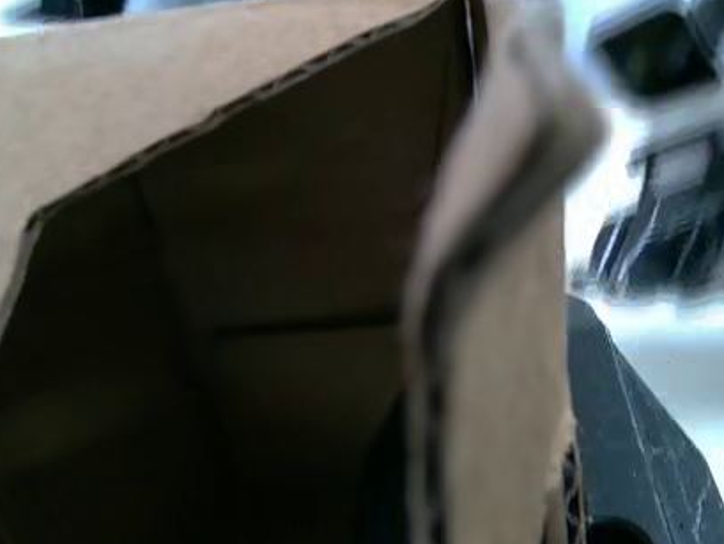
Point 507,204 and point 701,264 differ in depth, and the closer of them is point 507,204.
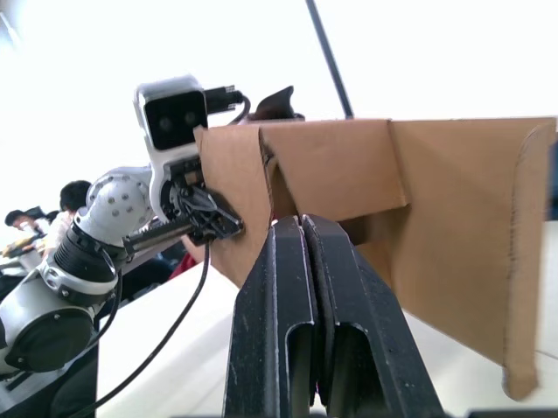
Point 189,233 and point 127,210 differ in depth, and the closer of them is point 189,233.
